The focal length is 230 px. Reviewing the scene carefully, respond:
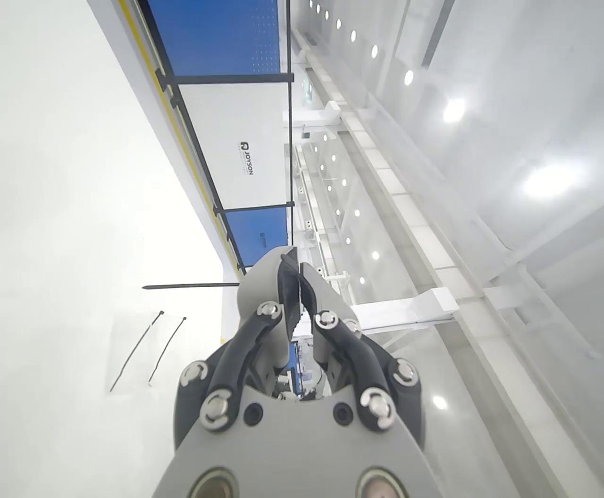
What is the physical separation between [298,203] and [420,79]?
3.597 metres

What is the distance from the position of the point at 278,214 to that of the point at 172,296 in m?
2.610

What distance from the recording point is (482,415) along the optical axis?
266.1 centimetres

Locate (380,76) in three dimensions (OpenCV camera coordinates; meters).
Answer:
(1.645, -3.803, 4.262)

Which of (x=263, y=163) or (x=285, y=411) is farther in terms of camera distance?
(x=263, y=163)

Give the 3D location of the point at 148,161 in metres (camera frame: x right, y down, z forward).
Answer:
(-0.271, -0.184, 0.378)

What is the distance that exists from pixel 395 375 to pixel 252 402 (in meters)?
0.047

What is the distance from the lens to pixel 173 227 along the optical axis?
17.76 inches

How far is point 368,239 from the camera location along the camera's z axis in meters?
4.917

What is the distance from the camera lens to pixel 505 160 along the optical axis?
2374 mm

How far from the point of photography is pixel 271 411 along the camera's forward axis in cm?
6.0

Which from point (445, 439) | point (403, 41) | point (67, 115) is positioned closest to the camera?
point (67, 115)

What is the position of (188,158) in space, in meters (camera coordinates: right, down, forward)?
(-1.152, -1.098, 2.201)

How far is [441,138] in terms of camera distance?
10.270 ft

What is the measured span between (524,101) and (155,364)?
359.9 cm

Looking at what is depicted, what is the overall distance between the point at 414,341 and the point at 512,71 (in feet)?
12.658

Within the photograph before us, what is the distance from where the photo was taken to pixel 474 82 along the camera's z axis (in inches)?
100.24

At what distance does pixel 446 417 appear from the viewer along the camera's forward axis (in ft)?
10.316

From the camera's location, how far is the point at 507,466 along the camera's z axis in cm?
232.2

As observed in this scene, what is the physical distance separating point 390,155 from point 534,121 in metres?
2.440

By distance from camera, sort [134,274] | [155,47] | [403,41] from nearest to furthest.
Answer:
[134,274] → [155,47] → [403,41]

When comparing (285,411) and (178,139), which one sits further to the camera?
(178,139)

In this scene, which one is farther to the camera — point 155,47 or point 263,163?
point 263,163
